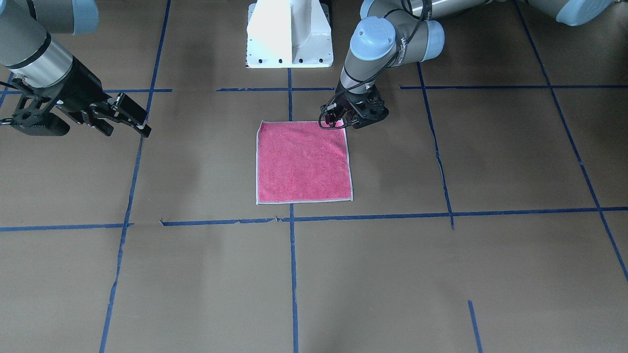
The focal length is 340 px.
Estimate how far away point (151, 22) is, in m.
1.08
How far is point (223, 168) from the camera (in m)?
0.88
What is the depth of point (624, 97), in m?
1.04
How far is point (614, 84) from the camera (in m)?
1.07
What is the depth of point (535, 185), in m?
0.91
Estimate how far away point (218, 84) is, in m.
0.99
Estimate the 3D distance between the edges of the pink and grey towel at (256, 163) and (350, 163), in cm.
24.9
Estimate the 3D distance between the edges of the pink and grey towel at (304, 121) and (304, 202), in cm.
23.7
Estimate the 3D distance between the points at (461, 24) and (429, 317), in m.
0.94
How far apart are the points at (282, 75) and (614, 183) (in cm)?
97.3
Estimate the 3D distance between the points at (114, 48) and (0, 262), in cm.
64.9
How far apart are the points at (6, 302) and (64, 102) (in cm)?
51.3
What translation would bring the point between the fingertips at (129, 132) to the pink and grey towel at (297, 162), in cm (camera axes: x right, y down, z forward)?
31.7, 4.6, 22.8
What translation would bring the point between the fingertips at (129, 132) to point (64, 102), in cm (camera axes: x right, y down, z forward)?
-2.6, -2.9, -13.6
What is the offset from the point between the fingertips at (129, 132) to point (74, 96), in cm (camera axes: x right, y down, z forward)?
-0.9, -3.8, -13.7
